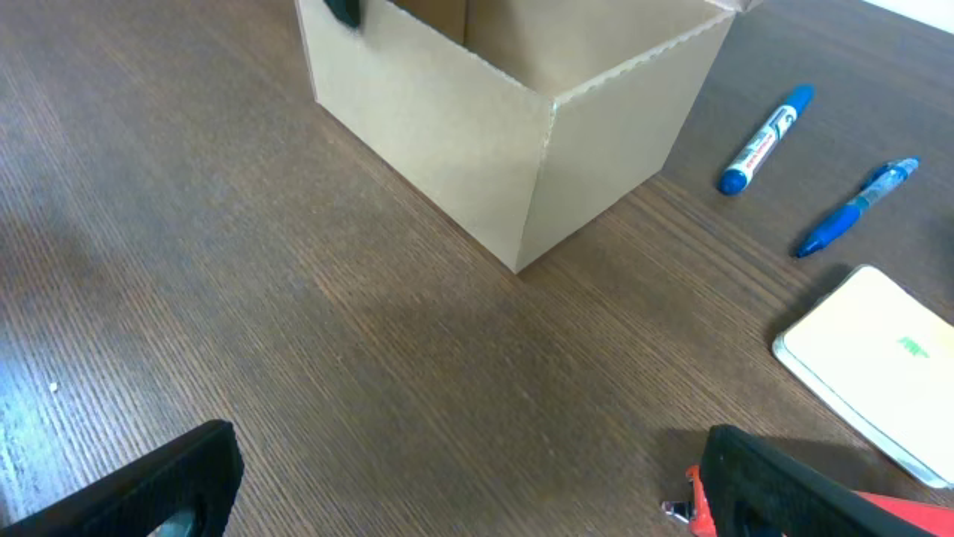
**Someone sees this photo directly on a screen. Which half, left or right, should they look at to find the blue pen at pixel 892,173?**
Right.

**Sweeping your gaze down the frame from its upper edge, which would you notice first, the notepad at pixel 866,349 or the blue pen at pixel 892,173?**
The blue pen.

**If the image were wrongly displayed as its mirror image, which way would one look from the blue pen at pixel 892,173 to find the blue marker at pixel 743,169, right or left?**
Right.

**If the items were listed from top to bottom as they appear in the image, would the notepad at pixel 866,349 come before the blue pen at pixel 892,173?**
No.

